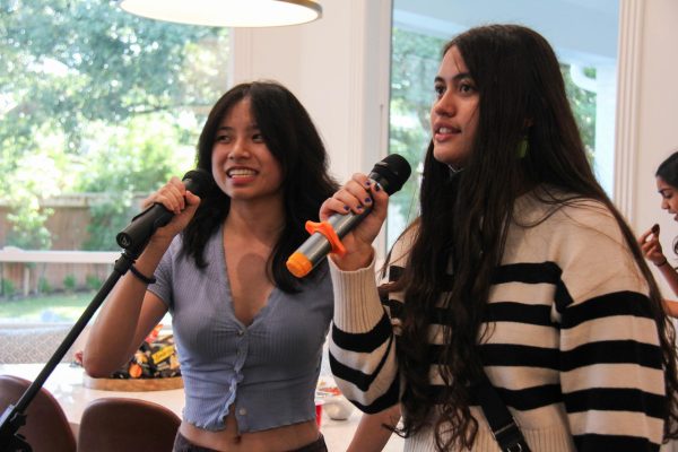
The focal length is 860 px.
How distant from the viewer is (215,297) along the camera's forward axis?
69.9 inches

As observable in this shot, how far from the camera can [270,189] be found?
1.85 m

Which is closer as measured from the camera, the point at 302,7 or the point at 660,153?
the point at 302,7

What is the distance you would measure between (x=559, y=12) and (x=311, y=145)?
2.62 metres

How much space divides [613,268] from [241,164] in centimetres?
87

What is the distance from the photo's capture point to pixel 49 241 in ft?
16.9

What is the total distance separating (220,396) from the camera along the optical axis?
68.4 inches

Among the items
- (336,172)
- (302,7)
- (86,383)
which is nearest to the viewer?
(302,7)

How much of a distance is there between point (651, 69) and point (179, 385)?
86.8 inches

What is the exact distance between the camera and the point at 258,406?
1729 millimetres

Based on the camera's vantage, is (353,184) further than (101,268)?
No

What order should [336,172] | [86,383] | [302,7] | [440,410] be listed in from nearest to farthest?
[440,410]
[302,7]
[86,383]
[336,172]

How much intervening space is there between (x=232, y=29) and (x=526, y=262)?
161 inches

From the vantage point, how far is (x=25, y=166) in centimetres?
508

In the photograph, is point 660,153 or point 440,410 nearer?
point 440,410

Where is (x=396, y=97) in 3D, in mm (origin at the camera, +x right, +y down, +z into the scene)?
(322, -725, 4840)

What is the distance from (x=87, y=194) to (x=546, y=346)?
4.35 m

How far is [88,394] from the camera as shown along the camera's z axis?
2.92 metres

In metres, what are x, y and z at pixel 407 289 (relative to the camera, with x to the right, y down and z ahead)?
(0.11, 0.10, 1.39)

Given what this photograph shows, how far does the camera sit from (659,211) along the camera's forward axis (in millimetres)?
3391

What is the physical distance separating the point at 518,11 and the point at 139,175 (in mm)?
2393

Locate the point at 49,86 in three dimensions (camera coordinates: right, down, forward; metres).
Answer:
(-1.71, -0.82, 5.04)

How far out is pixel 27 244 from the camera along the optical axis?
5.12 m
